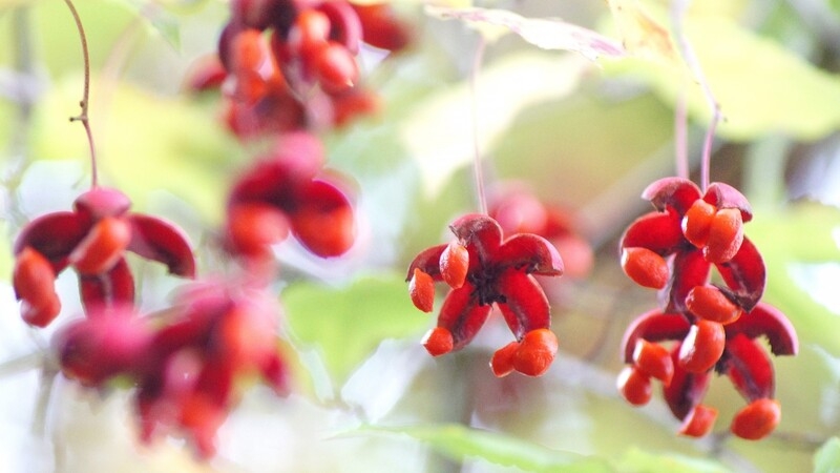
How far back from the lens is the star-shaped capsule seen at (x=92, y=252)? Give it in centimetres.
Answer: 15.3
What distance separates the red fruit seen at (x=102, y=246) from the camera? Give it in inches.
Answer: 6.0
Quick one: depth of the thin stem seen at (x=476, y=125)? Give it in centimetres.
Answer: 16.0
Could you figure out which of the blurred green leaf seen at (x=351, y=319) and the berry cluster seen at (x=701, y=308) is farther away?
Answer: blurred green leaf
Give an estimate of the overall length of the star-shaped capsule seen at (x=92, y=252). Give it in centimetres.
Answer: 1.8
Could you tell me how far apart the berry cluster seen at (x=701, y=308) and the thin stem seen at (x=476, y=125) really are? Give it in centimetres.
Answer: 3.4
